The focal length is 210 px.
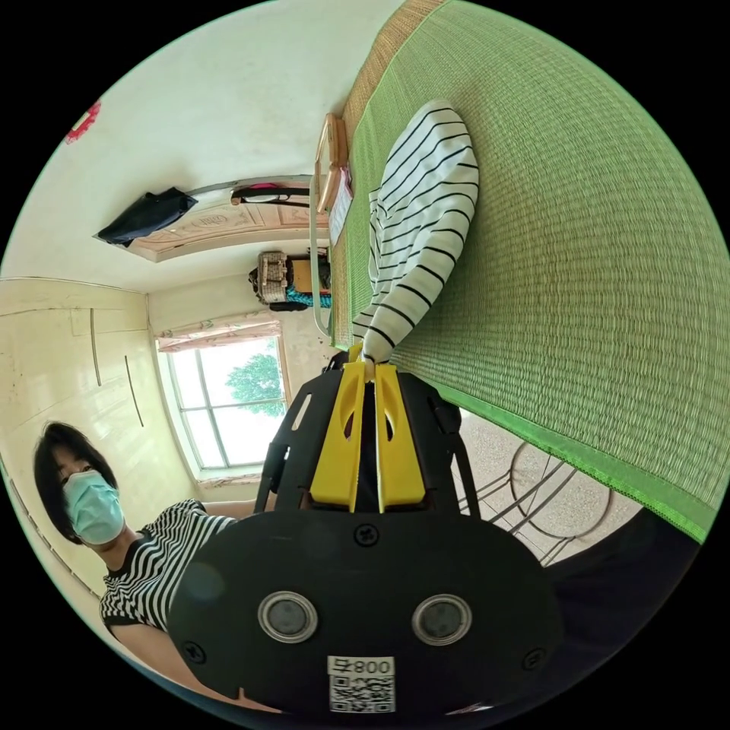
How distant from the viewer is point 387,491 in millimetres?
62

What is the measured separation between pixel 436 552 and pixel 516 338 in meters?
0.197

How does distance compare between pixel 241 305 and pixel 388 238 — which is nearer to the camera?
pixel 388 238

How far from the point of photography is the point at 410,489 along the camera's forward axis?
0.062 m

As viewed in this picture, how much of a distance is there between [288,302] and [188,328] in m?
1.741

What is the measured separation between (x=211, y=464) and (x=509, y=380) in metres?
5.301

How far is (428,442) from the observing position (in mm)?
76

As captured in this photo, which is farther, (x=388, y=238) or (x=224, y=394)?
(x=224, y=394)

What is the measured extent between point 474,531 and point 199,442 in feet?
16.529

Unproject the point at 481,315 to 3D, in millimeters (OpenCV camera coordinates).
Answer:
(127, -63, 216)

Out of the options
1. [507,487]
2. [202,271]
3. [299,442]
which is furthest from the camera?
[202,271]

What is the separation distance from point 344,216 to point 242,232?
1.736 meters

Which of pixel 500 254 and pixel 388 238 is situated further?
pixel 388 238

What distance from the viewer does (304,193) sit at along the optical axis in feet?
3.396

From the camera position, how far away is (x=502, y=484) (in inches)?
32.13

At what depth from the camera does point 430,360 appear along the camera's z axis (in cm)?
31.6

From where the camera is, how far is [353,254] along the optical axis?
659mm

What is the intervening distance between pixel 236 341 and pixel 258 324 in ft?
1.440

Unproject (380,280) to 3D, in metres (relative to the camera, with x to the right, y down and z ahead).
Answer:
(0.024, -0.184, 0.409)

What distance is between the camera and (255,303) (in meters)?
2.857

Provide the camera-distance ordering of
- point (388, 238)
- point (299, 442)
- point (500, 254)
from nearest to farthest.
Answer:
point (299, 442), point (500, 254), point (388, 238)

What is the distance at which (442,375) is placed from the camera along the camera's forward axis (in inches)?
11.40

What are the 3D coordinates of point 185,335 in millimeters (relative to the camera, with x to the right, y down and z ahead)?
(-2860, -556, 2596)
